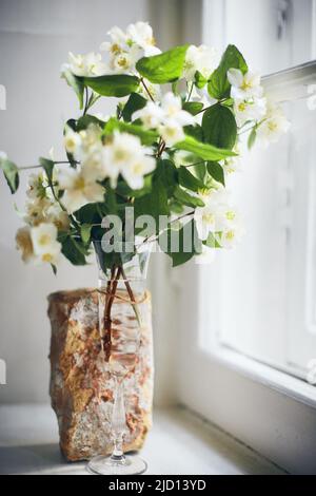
<question>Tell me how long the green leaf @ column 203, row 149 is, end to end. Answer in centimeters. Number only.</question>
<answer>5.5</answer>
<question>Longest dimension, the glass foot base vs the glass stem @ column 118, row 422: which is greater?</question>
<answer>glass stem</answer>
<question>What's the range from the camera to the glass stem @ column 118, row 422 in centimeters? Number only.</question>
<answer>93.0</answer>
<question>gripper aperture needed for the white flower @ column 130, row 46 in centimeters? Number only.</question>
<answer>5.2</answer>
